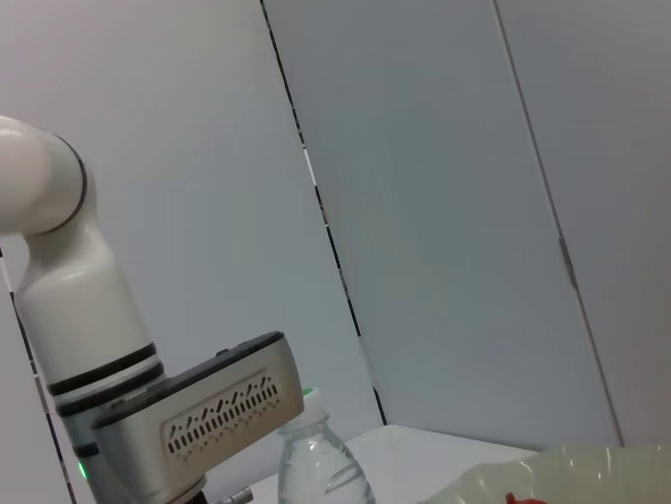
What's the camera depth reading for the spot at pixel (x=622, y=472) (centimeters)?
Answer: 50.7cm
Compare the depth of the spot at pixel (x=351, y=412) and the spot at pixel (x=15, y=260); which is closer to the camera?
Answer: the spot at pixel (x=15, y=260)
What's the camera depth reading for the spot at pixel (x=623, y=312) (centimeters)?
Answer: 58.0cm
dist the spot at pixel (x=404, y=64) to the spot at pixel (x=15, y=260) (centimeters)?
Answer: 50.0cm
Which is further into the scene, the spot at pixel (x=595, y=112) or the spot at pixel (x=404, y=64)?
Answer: the spot at pixel (x=404, y=64)
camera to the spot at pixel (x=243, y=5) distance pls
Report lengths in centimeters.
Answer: 95.8cm
